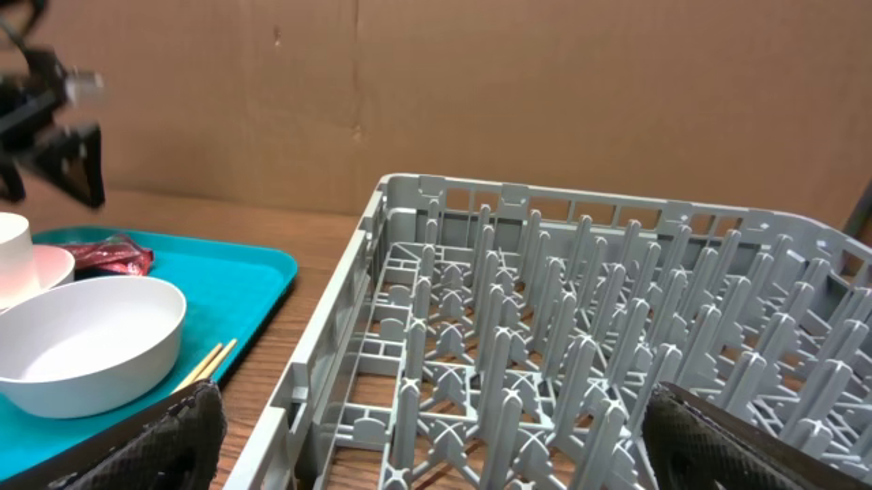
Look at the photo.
Input: how much distance between gripper fingers and the bowl located at (91, 334)
[A] 28.9in
[B] 14.6in
Output: B
Input: how much distance between gripper fingers and the white cup
[A] 15.7in
[B] 27.9in
Output: A
